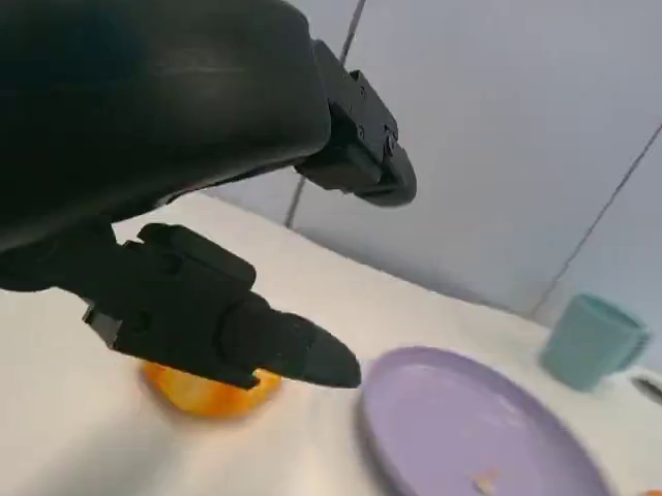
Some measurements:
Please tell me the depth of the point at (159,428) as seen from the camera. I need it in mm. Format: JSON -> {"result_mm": 250}
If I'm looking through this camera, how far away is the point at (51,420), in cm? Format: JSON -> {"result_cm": 23}
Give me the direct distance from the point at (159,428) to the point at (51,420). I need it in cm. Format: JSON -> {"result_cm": 6}
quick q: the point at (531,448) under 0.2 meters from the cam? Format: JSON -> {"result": false}
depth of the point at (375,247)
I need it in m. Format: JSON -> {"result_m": 0.62}
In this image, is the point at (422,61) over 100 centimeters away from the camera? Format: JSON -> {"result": false}
